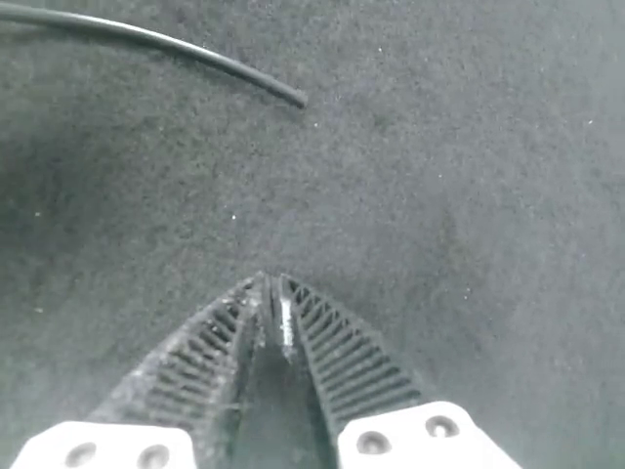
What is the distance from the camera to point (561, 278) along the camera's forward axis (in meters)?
0.190

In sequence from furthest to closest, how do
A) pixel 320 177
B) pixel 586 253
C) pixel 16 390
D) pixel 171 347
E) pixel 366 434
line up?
pixel 586 253, pixel 320 177, pixel 16 390, pixel 171 347, pixel 366 434

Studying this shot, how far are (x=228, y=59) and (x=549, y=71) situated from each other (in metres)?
0.147

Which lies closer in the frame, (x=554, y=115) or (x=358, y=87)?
(x=358, y=87)

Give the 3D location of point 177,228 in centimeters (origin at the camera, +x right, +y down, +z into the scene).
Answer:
(-4.1, 0.0, 14.0)

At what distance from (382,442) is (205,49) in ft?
0.430

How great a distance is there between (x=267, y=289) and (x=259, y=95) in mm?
71

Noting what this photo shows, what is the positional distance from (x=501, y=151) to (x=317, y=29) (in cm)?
9.1

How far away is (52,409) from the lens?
0.404 feet

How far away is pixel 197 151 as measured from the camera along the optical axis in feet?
0.477

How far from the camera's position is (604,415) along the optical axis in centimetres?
18.9

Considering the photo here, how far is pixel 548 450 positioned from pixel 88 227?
0.621 ft

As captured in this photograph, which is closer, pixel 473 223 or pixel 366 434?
pixel 366 434

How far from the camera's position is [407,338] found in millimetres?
162

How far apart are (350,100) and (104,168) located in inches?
3.50

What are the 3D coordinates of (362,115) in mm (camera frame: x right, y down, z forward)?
(21, -42, 167)

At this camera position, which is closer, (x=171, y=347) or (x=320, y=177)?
(x=171, y=347)

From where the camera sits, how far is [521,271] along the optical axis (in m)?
0.183

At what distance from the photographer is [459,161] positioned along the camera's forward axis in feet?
0.591

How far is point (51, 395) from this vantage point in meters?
0.123

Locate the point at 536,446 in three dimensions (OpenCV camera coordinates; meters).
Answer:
(0.091, 0.086, 0.175)

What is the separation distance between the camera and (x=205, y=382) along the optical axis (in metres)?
0.089

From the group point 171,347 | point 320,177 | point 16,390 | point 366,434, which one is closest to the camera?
point 366,434
